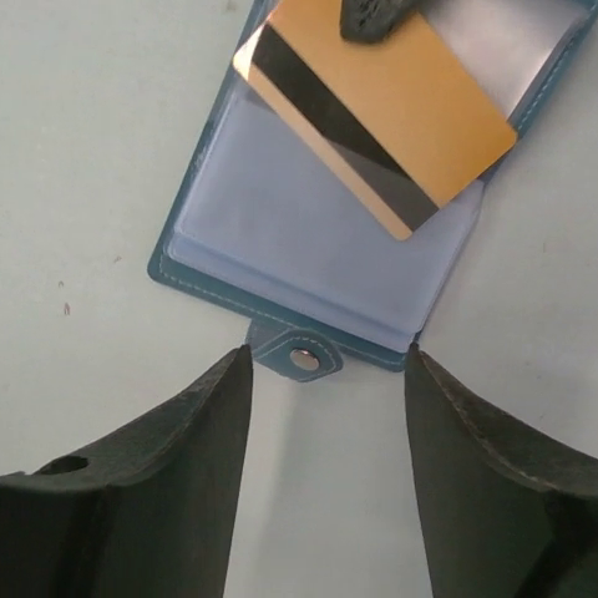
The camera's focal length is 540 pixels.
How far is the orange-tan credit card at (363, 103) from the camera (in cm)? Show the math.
Actual size ≈ 5.3 cm
Opposite edges: (314, 151), (436, 35)
Size in the image = √((436 - 314)² + (151 - 35)²) = 168 px
Distance from the camera = focal length · actual size / size in the image = 540 · 5.3 / 168 = 17.0 cm
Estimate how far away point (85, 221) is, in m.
0.18
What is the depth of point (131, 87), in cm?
18.0
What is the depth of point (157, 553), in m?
0.07
